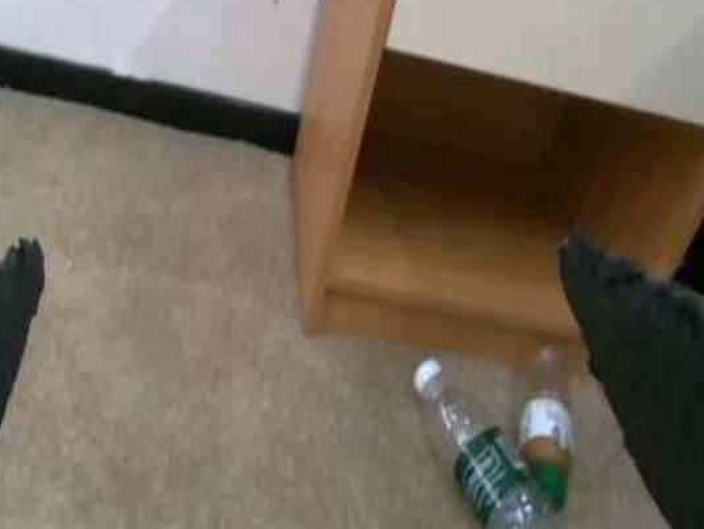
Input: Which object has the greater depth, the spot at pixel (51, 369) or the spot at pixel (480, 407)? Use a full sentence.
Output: Depth comparison of the spot at pixel (51, 369) and the spot at pixel (480, 407): the farther is the spot at pixel (480, 407).
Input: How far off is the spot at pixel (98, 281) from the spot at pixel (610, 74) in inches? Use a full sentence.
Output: Measured point to point, the spot at pixel (610, 74) and the spot at pixel (98, 281) are 22.0 inches apart.
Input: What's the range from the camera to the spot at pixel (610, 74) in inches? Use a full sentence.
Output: Looking through the camera, the spot at pixel (610, 74) is about 25.4 inches away.
